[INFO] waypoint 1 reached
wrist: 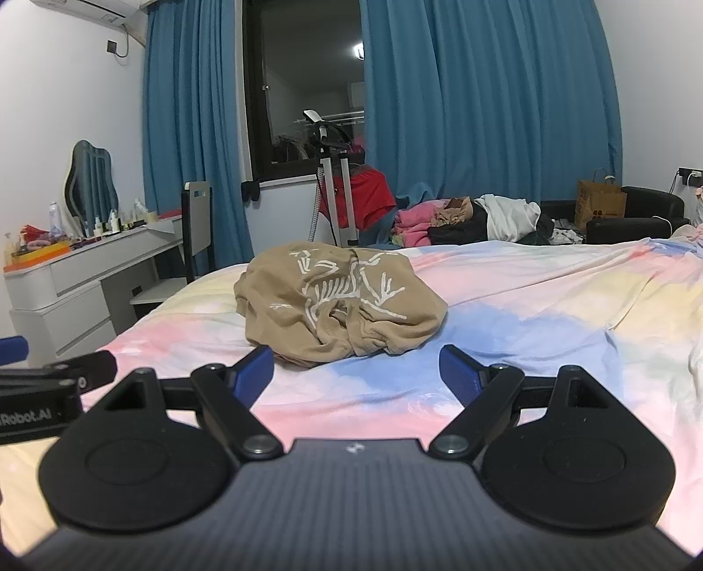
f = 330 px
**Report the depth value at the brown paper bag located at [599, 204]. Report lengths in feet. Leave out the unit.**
4.5

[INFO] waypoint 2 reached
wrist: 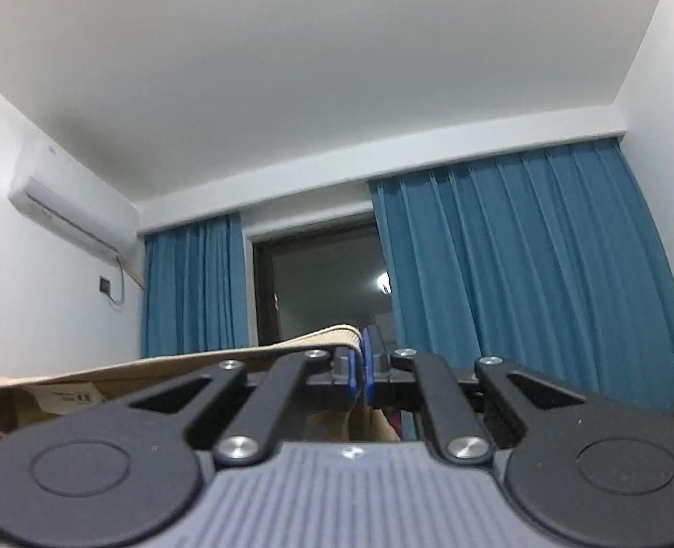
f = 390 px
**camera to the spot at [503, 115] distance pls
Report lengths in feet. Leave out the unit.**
6.4

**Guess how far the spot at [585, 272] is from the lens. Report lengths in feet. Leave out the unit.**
5.7

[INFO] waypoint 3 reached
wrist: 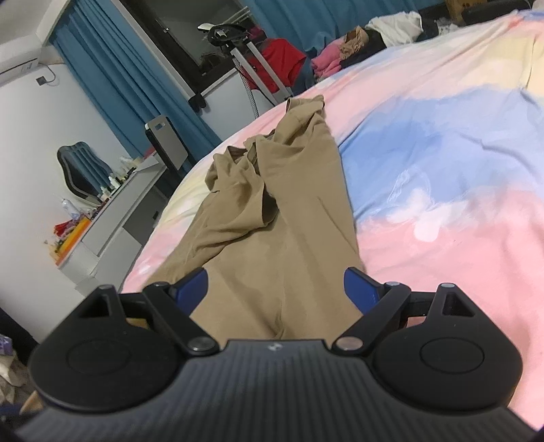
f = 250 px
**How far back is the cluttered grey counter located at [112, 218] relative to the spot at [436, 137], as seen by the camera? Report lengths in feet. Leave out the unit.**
3.2

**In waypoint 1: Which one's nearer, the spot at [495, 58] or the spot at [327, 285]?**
spot at [327, 285]

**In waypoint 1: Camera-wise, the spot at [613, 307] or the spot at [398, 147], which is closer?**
spot at [613, 307]

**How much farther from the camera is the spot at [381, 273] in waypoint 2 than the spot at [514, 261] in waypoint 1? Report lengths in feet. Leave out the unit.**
5.3

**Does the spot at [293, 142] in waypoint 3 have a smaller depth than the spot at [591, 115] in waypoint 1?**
yep

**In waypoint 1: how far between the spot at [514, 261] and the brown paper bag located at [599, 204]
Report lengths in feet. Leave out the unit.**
4.1

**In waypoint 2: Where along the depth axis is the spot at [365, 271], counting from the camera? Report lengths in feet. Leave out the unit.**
7.5

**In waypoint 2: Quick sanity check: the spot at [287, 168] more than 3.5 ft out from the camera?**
yep

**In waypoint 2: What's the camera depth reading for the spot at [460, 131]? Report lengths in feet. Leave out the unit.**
6.7

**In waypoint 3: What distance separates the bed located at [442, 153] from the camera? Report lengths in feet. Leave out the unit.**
0.8

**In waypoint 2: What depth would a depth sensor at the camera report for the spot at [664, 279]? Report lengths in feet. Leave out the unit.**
5.2

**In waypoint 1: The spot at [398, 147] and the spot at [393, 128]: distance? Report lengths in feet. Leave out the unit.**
0.4

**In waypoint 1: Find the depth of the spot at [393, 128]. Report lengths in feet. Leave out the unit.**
5.4

